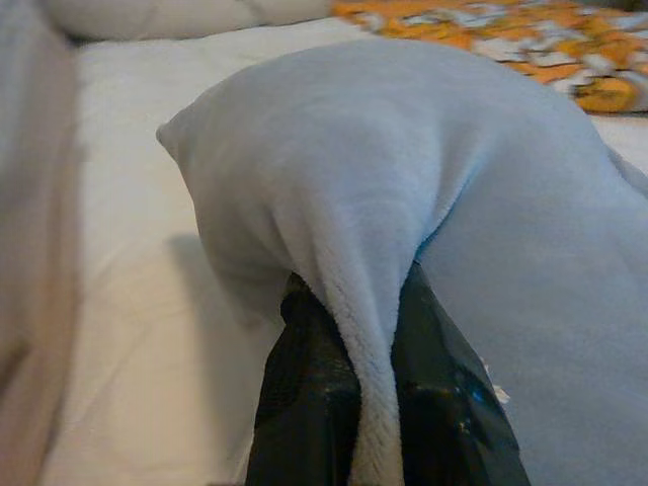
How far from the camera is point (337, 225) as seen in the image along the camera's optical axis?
68 mm

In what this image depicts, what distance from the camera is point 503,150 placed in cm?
11.8

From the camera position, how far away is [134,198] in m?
0.491

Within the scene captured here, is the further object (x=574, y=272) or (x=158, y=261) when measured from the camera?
(x=158, y=261)

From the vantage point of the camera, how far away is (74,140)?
1.984 ft

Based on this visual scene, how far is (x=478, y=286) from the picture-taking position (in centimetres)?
10.1

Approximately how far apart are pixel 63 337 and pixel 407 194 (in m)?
0.363

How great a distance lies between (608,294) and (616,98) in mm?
774

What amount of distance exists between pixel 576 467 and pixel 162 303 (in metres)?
0.350

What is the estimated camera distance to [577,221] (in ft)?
0.365

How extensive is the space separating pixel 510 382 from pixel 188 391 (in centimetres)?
27.4

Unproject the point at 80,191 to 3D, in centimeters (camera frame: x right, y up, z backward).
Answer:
(-30.0, 6.6, -50.2)

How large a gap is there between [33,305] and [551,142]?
16.05 inches

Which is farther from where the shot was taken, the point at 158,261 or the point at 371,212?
the point at 158,261

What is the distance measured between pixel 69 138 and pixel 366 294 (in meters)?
0.685

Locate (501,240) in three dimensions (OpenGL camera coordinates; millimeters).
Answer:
(45, 1, -108)

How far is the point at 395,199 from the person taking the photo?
7.8 centimetres

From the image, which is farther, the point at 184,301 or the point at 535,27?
the point at 535,27

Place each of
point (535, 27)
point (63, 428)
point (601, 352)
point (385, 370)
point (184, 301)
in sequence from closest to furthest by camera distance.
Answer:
point (385, 370) → point (601, 352) → point (63, 428) → point (184, 301) → point (535, 27)

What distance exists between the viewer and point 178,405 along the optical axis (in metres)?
0.298

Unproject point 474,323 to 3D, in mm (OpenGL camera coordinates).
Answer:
(33, -18, -93)

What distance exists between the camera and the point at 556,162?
122 mm

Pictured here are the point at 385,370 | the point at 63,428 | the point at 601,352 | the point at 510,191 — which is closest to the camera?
the point at 385,370
